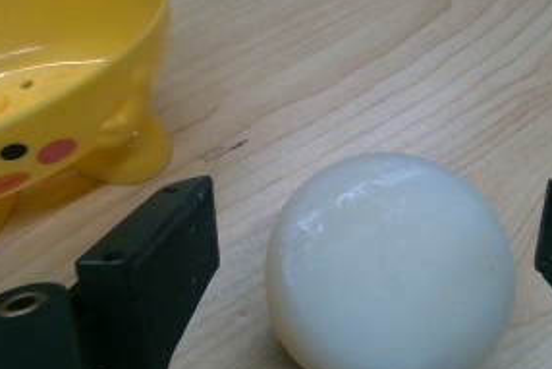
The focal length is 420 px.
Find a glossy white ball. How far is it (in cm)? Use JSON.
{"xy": [390, 275], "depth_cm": 10.1}
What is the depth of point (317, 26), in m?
0.197
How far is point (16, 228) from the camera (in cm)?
14.1
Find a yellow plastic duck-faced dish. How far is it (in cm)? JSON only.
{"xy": [18, 91], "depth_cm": 14.0}
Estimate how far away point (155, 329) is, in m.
0.067
